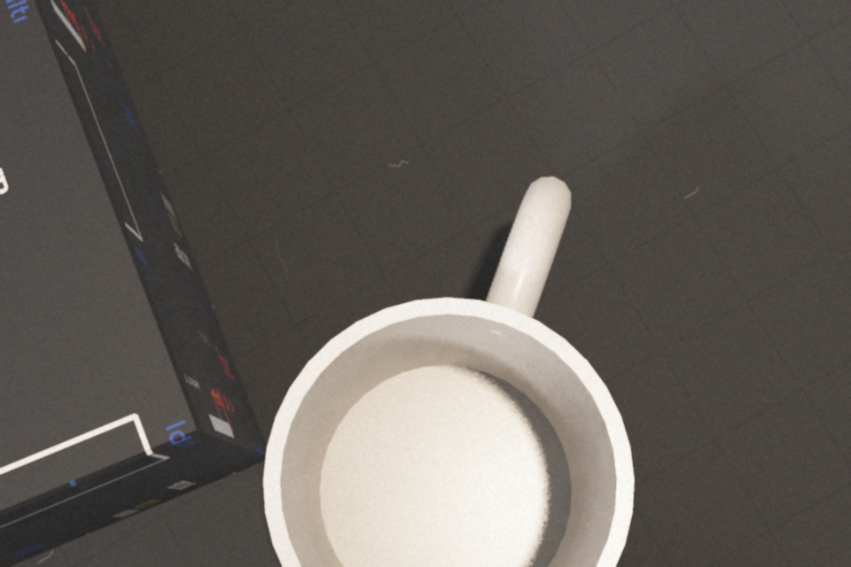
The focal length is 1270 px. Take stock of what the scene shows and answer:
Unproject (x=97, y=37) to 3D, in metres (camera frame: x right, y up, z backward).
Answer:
(-0.081, 0.061, -0.312)

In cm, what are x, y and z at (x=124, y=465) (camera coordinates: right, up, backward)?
(-5.3, -3.2, -22.4)

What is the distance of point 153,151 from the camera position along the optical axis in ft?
1.09

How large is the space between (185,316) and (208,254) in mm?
65

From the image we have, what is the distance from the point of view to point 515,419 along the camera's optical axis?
0.31m

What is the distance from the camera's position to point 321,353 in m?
0.24

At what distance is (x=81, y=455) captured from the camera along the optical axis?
0.22m

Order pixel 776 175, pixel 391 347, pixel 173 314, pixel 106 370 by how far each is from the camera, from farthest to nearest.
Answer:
pixel 776 175
pixel 391 347
pixel 173 314
pixel 106 370

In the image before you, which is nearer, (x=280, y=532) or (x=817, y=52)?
(x=280, y=532)

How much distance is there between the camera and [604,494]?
249mm

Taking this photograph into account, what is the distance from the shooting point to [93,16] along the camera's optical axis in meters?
0.32

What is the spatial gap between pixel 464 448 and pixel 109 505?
0.09m

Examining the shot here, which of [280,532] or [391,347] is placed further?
[391,347]

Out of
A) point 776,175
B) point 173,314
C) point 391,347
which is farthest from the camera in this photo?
point 776,175

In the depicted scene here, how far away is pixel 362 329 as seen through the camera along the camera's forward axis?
0.24m

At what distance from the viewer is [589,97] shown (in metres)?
0.33

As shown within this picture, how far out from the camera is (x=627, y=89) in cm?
33.4

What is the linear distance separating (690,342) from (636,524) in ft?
0.16

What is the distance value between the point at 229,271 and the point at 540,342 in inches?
4.54

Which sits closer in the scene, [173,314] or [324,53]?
[173,314]

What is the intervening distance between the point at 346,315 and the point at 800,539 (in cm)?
12.6

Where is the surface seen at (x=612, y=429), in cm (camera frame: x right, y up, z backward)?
(3.5, -2.7, -23.4)

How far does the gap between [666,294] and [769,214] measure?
0.113 feet
